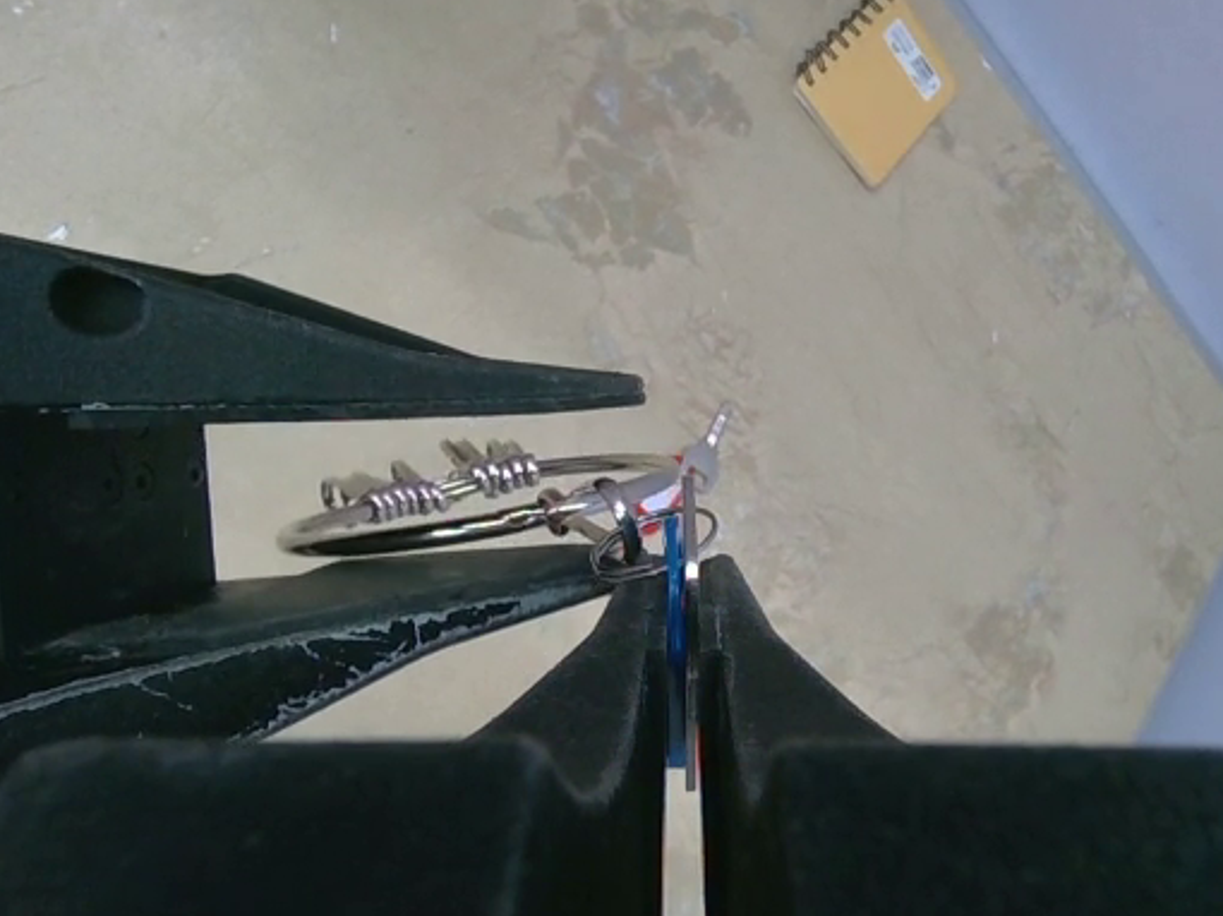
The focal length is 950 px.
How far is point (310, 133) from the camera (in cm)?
43.3
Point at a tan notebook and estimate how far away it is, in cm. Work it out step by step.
Location: (876, 82)
Edge pixels: (827, 36), (922, 131)
Size in the image = √((922 − 827)² + (131 − 36)²) = 134 px
Actual size ≈ 8.4 cm
Distance from the camera = focal length × actual size / size in the image = 950 × 8.4 / 134 = 59.6 cm
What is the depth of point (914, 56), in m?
0.590
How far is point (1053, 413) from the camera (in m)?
0.654
